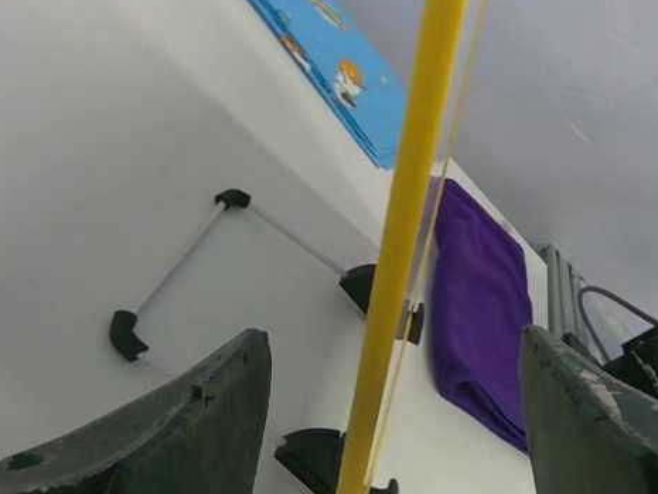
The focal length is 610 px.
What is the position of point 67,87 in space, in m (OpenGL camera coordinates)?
(-0.149, 0.092, -0.372)

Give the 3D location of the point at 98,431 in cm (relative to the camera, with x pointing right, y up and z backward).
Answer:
(-3.2, -2.6, -9.0)

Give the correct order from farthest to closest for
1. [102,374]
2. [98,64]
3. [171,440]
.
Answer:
[98,64] → [102,374] → [171,440]

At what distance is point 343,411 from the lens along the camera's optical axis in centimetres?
36.9

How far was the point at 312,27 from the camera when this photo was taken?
66.2 cm

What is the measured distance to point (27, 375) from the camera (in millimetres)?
260

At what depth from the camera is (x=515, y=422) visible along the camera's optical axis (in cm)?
47.1

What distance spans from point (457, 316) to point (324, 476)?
0.224m

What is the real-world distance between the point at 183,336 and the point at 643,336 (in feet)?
1.492

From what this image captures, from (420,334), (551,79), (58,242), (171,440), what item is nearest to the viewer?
(171,440)

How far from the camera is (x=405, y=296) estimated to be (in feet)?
0.421

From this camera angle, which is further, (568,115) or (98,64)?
(568,115)

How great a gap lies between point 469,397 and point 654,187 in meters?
0.506

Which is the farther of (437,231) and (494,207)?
(494,207)

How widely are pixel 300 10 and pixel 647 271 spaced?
0.598 m

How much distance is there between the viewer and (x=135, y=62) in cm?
43.0

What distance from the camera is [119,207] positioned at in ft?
1.135

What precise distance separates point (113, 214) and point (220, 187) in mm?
89

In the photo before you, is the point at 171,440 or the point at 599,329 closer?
the point at 171,440

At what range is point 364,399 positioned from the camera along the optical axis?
5.25 inches

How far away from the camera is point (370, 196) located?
557 mm

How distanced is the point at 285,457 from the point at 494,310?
0.309 metres

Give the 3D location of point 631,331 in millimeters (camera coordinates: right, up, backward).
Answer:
(471, -132, -900)
